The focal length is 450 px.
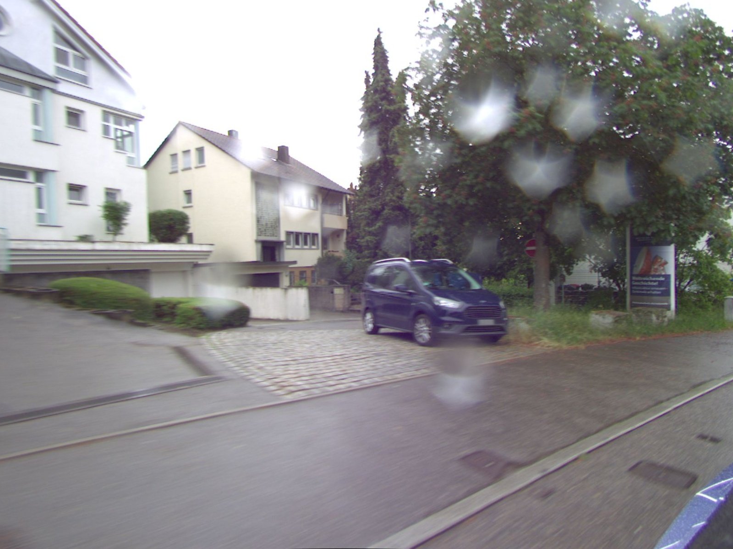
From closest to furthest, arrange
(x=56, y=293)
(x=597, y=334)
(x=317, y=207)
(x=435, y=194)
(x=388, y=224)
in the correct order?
(x=56, y=293) → (x=597, y=334) → (x=435, y=194) → (x=388, y=224) → (x=317, y=207)

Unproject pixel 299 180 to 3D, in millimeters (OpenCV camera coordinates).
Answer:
(-4385, -5908, 29419)

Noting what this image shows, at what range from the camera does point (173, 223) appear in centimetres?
2081

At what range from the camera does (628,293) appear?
16.0 meters

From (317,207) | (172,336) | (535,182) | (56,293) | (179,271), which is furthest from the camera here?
(317,207)

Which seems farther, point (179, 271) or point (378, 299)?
point (179, 271)

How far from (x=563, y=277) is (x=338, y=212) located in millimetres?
18583

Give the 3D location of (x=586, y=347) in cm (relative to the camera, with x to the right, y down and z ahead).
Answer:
(410, 130, 870)

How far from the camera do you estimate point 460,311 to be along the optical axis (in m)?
8.13

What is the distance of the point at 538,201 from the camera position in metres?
10.2

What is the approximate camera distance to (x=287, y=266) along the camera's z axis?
2570 centimetres

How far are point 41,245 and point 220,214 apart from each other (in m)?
14.2

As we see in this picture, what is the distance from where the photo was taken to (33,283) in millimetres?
9611

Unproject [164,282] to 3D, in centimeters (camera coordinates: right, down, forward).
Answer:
(-914, 35, 2014)

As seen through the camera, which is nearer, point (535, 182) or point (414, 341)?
point (414, 341)

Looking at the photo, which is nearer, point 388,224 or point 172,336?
point 172,336

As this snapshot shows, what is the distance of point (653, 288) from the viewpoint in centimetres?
1372

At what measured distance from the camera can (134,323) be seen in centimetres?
837

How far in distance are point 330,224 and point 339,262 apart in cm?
790

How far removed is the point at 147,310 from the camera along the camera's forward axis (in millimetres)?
9789

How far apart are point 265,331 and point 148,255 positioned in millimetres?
10262

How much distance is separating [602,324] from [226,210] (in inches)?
900

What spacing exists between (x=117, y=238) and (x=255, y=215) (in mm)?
9965
